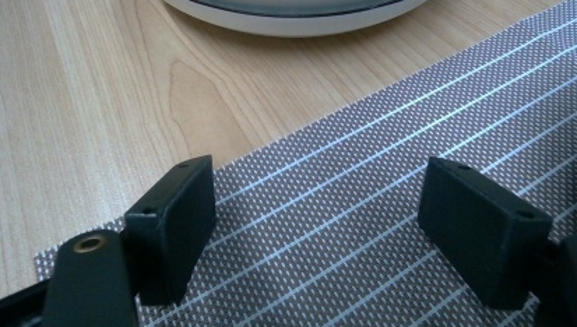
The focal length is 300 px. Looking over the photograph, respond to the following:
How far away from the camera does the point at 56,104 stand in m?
0.129

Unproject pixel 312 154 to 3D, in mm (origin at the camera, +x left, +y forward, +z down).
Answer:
(-9, 116, -3)

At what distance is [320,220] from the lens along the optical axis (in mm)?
104

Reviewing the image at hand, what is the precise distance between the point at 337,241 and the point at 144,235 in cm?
6.0

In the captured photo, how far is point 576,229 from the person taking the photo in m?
0.101

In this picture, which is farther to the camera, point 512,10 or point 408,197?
point 512,10

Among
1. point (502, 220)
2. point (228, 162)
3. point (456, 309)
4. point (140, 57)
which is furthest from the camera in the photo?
point (140, 57)

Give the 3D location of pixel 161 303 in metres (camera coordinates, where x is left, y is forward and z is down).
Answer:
(0.028, 0.066, 0.031)

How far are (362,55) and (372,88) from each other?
2.1 centimetres

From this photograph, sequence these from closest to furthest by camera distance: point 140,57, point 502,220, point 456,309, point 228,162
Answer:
point 502,220
point 456,309
point 228,162
point 140,57

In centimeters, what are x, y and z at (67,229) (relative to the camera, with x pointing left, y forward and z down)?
(7.5, 10.3, 2.3)

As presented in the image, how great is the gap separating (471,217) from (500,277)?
1.3 centimetres

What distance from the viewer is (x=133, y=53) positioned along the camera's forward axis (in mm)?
144

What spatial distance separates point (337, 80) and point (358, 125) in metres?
0.025

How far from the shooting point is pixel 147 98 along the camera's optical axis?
0.427 feet

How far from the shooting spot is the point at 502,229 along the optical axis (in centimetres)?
6.2

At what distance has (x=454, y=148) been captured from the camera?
0.117m

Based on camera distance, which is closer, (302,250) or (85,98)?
(302,250)

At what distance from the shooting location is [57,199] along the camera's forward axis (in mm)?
108

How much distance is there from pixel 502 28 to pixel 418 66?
0.178ft

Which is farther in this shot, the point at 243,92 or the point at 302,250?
the point at 243,92

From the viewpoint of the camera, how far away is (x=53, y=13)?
0.521 ft

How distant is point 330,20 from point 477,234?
86 millimetres
